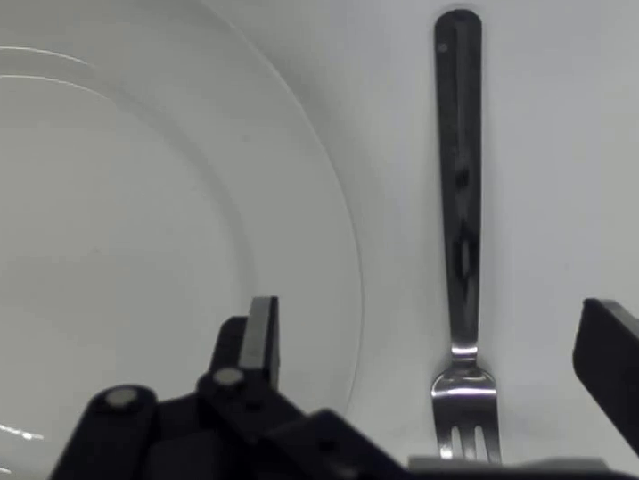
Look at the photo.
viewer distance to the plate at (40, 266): 23.7 cm
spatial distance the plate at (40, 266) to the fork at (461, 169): 16.4 cm
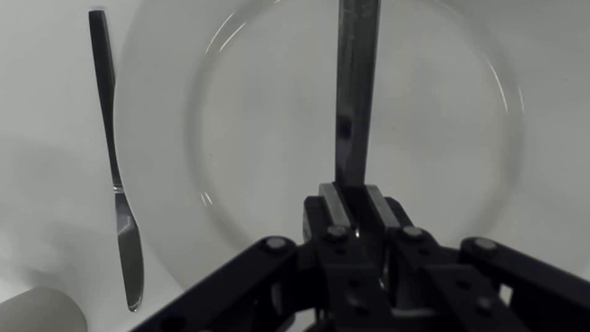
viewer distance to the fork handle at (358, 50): 15.6 cm
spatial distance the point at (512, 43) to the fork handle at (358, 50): 9.1 cm
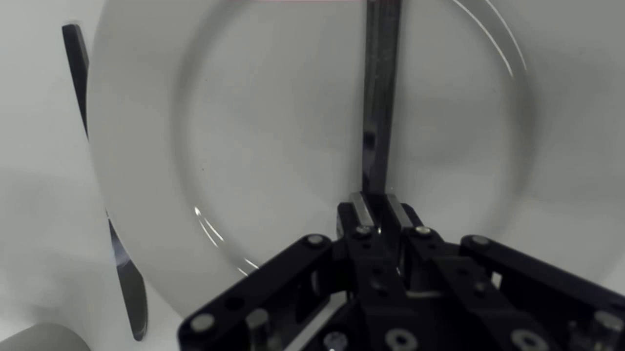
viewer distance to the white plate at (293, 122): 17.5 cm
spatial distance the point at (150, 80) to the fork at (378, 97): 11.6 cm
